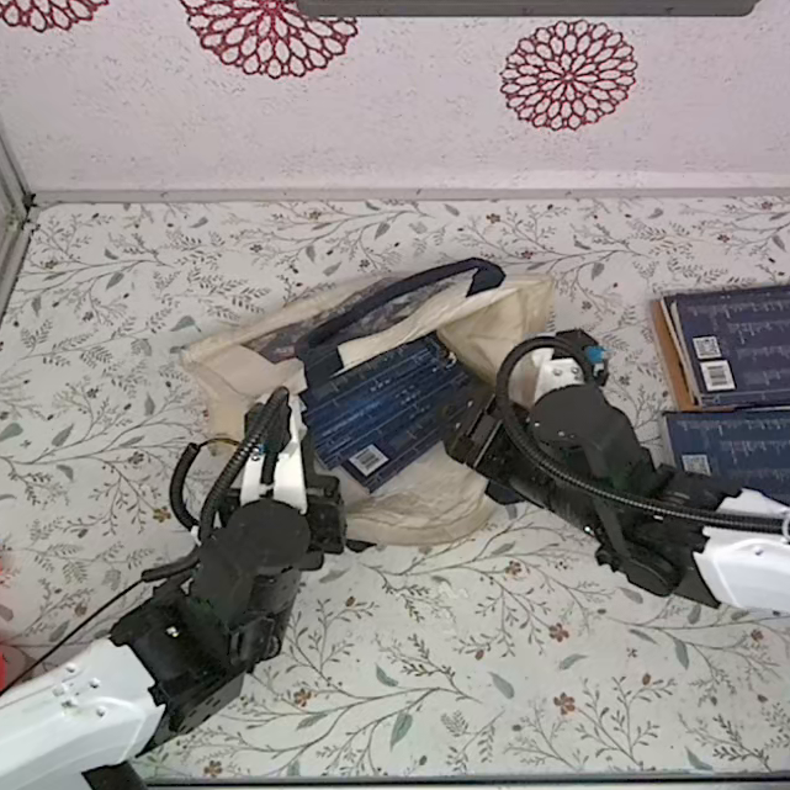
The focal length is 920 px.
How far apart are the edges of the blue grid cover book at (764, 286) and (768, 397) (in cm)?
13.4
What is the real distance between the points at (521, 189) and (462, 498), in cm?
51.3
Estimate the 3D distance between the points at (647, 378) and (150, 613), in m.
0.622
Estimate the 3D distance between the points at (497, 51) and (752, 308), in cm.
42.9
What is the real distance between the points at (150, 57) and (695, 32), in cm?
65.8
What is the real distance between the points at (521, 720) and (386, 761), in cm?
12.5
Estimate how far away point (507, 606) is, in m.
0.885
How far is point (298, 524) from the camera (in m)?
0.630
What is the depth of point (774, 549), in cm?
56.1
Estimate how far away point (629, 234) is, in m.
1.204
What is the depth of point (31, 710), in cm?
52.8
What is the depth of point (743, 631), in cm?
87.1
